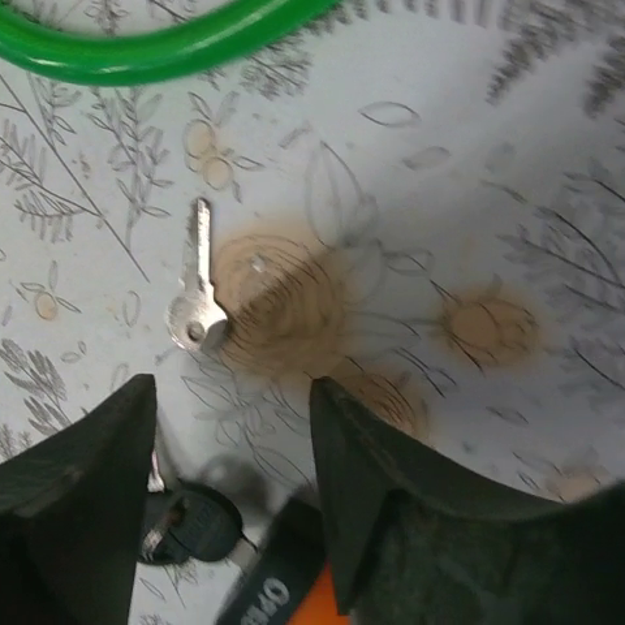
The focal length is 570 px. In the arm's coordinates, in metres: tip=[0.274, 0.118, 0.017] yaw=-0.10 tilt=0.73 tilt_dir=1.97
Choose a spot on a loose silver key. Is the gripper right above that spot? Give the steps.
Loose silver key: pixel (199, 293)
Spot straight below the gripper: (251, 372)
Error right in the image ≈ -0.016 m
Error up in the image ≈ 0.021 m
Image right, in the arm's axes = (cos(yaw), sin(yaw)) = (cos(-0.10), sin(-0.10)) = (0.995, -0.100)
Image up, in the arm's axes = (-sin(yaw), cos(yaw)) = (0.100, 0.995)
Move = error right · image right + error up · image up = -0.016 · (0.995, -0.100) + 0.021 · (0.100, 0.995) = (-0.014, 0.022) m
New position = tip + move = (0.274, 0.118) + (-0.014, 0.022) = (0.260, 0.140) m
Distance to move = √((-0.014)² + 0.022²) = 0.026 m
Lined up (within 0.02 m)? 0.026 ≥ 0.02, so no
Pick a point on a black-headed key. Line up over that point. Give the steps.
Black-headed key: pixel (195, 521)
Spot straight below the gripper: (251, 372)
Error right in the image ≈ -0.011 m
Error up in the image ≈ -0.041 m
Image right, in the arm's axes = (cos(yaw), sin(yaw)) = (cos(-0.10), sin(-0.10)) = (0.995, -0.100)
Image up, in the arm's axes = (-sin(yaw), cos(yaw)) = (0.100, 0.995)
Move = error right · image right + error up · image up = -0.011 · (0.995, -0.100) + (-0.041) · (0.100, 0.995) = (-0.015, -0.040) m
New position = tip + move = (0.274, 0.118) + (-0.015, -0.040) = (0.259, 0.078) m
Distance to move = √((-0.015)² + (-0.040)²) = 0.043 m
Lined up before moving (within 0.02 m)? 0.043 ≥ 0.02, so no
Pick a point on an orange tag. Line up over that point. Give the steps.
Orange tag: pixel (291, 590)
Spot straight below the gripper: (251, 372)
Error right in the image ≈ 0.020 m
Error up in the image ≈ -0.050 m
Image right, in the arm's axes = (cos(yaw), sin(yaw)) = (cos(-0.10), sin(-0.10)) = (0.995, -0.100)
Image up, in the arm's axes = (-sin(yaw), cos(yaw)) = (0.100, 0.995)
Move = error right · image right + error up · image up = 0.020 · (0.995, -0.100) + (-0.050) · (0.100, 0.995) = (0.015, -0.052) m
New position = tip + move = (0.274, 0.118) + (0.015, -0.052) = (0.289, 0.066) m
Distance to move = √(0.015² + (-0.052)²) = 0.054 m
Lined up before moving (within 0.02 m)? 0.054 ≥ 0.02, so no
